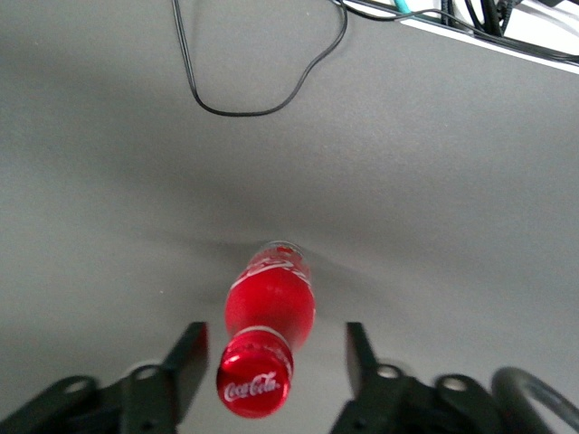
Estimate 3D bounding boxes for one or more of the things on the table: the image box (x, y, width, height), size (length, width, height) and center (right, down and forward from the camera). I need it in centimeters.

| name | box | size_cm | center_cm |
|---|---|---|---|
| red Coca-Cola bottle | [216, 241, 99, 177] | [4.2, 3.9, 18.5] | [-0.9, 4.2, 21.1] |

